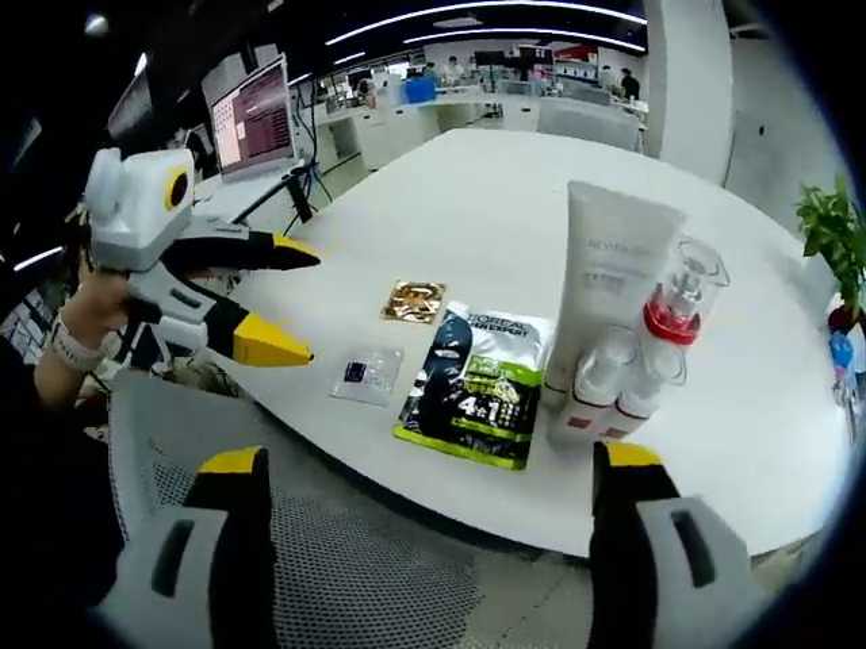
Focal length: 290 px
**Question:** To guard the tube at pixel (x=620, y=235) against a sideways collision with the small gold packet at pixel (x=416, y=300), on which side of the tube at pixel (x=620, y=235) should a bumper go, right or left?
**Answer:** left

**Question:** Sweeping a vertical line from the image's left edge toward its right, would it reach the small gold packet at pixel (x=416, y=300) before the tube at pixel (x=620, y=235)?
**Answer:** yes

